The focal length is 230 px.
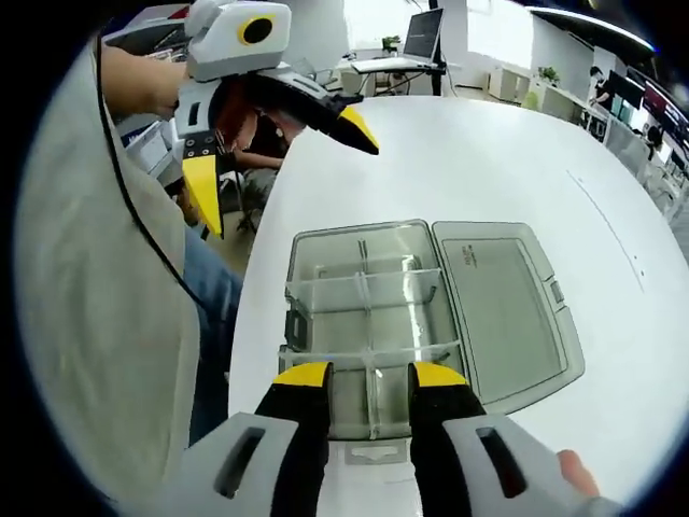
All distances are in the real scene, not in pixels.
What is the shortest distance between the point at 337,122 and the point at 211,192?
123 mm

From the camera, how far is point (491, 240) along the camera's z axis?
0.20 m

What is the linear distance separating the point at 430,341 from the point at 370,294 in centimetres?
6.4

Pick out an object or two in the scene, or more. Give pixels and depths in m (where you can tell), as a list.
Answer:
- smoky clear compartment box (322, 312)
- white table (483, 163): 0.316 m
- short clear divider (373, 392)

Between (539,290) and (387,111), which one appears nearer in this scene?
(539,290)

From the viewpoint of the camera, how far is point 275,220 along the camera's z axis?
0.28 m

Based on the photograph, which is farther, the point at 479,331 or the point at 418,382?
the point at 479,331

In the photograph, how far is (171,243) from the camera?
16.7cm

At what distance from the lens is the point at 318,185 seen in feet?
1.03

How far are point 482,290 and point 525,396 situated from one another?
3.90 inches

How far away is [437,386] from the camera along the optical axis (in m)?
0.08

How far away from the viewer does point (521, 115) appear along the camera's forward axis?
496mm

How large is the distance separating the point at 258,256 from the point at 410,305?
179 millimetres

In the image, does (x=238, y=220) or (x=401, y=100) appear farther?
(x=238, y=220)

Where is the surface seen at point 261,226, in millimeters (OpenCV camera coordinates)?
(-135, -48, 279)

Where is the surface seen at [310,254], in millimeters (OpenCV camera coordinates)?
(-48, -7, 207)

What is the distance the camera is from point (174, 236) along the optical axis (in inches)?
6.87

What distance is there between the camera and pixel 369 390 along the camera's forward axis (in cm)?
15.3
